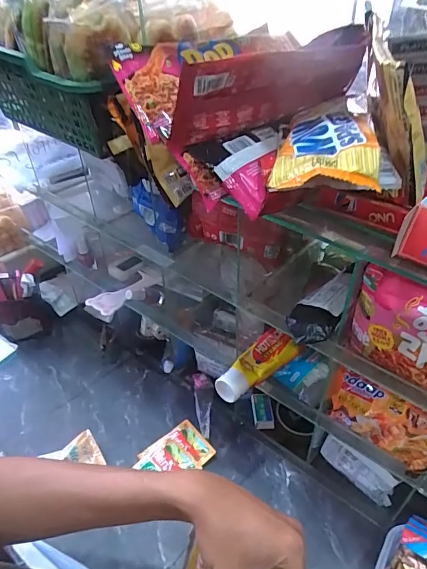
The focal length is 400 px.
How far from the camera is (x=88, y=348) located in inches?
29.64

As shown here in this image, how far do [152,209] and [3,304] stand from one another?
1.143ft

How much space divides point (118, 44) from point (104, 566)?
560 millimetres

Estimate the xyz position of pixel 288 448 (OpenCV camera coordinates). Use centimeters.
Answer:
(11.3, 24.5, 57.2)

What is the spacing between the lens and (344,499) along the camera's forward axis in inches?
20.20

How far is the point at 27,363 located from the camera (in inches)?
28.55

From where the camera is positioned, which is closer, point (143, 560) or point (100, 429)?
point (143, 560)

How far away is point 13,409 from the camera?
65.2cm

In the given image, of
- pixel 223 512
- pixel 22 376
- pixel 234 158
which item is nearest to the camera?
pixel 223 512

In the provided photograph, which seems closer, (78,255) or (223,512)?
(223,512)

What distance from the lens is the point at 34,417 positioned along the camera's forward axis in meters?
0.641

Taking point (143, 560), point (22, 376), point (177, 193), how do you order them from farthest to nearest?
point (22, 376) > point (143, 560) > point (177, 193)

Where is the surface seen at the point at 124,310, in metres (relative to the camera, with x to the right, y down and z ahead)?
(-0.155, 0.051, 0.739)

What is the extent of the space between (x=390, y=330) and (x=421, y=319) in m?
0.035

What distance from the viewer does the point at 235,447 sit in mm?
585

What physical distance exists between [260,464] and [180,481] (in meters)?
0.253

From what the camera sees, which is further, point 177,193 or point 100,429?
point 100,429

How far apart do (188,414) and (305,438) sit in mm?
185

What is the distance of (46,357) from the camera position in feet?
2.431

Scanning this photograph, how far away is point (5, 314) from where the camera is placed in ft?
2.414

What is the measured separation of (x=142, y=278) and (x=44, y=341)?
0.773 ft

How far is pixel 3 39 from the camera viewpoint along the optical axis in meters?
0.509

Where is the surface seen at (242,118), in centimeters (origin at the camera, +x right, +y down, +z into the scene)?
(2.9, -15.4, 39.2)
